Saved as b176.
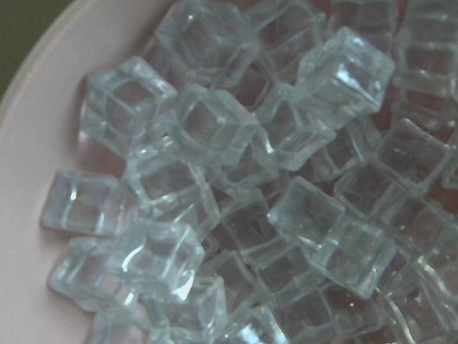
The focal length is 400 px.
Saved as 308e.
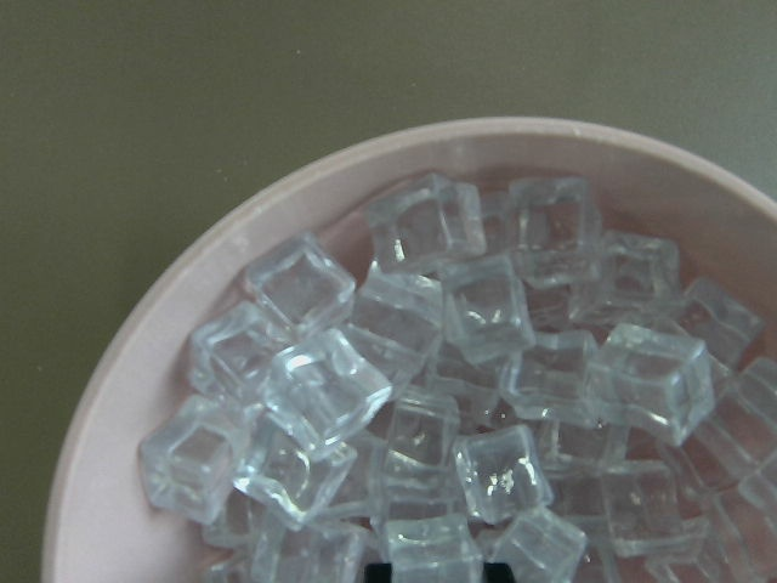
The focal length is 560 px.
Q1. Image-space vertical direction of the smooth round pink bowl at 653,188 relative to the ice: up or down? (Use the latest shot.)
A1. up

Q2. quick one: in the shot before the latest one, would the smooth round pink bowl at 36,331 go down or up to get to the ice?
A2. up

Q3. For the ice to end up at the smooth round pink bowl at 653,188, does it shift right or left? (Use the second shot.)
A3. right

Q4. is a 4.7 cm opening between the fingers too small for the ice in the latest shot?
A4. no

